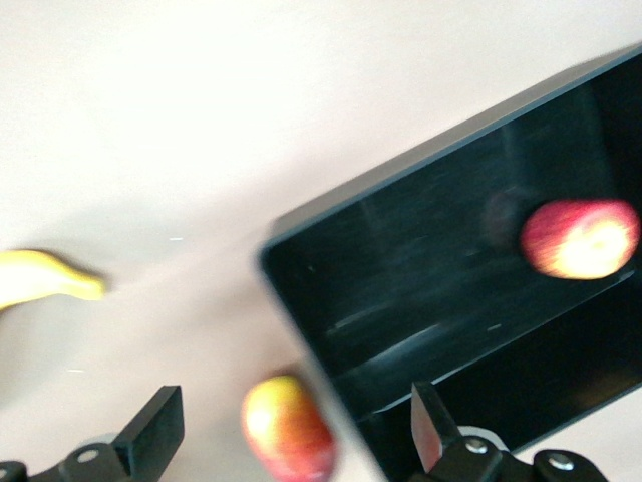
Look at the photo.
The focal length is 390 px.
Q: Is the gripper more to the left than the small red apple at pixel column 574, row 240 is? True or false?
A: true
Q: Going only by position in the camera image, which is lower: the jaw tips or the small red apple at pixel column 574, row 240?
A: the jaw tips
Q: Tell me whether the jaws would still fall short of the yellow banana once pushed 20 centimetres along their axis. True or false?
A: false
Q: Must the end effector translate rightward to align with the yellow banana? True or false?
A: false
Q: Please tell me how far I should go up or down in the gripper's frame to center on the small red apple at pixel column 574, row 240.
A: 5.4 centimetres up
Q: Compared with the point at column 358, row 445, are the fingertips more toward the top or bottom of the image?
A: top
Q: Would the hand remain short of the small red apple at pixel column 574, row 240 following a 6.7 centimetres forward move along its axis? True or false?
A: true
